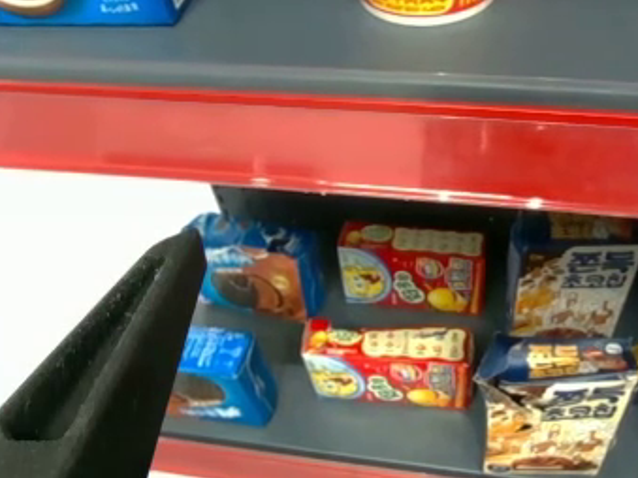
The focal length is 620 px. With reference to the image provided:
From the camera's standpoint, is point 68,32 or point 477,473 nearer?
point 68,32

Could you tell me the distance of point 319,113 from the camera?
0.248m

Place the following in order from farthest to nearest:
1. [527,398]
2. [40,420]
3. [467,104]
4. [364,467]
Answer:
1. [364,467]
2. [527,398]
3. [467,104]
4. [40,420]

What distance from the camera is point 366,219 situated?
24.97 inches

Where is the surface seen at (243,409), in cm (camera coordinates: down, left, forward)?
(15.4, 6.6, 55.8)

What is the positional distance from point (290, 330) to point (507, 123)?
445 millimetres

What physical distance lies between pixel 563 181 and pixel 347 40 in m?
0.106

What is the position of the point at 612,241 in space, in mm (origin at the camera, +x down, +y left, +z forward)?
(1, -237, 473)

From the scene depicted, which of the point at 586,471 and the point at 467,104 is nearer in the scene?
the point at 467,104

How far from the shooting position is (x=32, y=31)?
0.303m

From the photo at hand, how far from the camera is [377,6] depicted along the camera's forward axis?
272 mm

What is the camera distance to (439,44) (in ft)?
0.828

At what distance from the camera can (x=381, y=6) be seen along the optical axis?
0.270 meters

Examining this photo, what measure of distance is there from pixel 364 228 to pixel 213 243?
0.481 feet

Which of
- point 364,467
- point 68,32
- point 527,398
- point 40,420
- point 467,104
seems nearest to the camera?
point 40,420

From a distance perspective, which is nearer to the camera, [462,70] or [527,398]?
[462,70]

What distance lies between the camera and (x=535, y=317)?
549 mm

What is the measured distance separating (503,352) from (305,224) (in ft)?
0.911

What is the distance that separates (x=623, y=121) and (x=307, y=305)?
1.474 feet

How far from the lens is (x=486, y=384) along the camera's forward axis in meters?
0.417

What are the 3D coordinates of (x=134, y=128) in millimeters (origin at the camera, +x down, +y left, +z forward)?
(-46, 76, 274)

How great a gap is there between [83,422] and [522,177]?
0.192 metres

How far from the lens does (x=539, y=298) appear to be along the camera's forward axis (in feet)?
1.743
